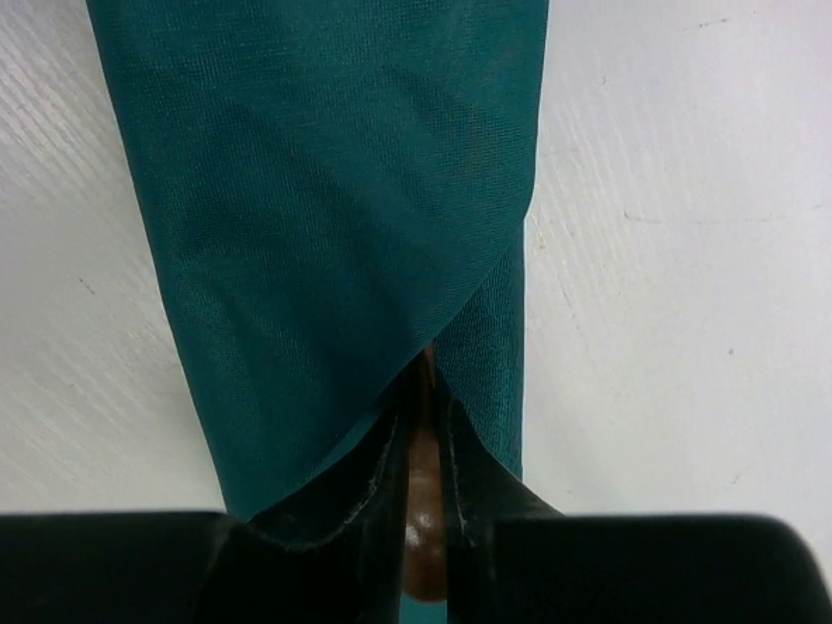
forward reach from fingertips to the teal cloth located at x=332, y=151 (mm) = 25
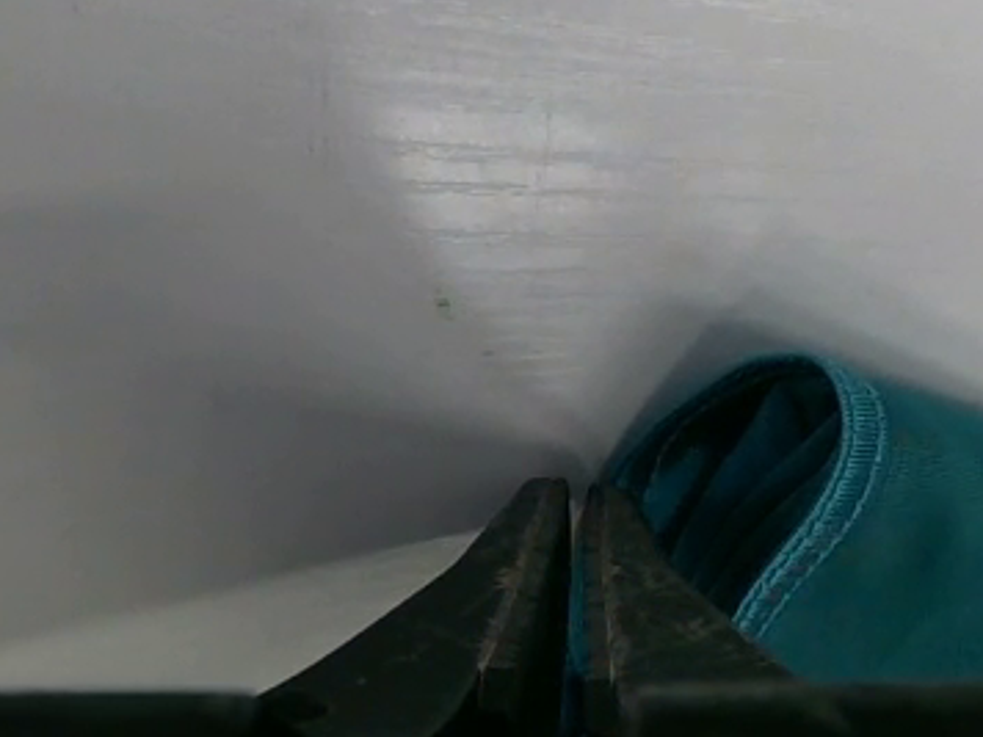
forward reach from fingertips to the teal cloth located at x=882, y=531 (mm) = 5
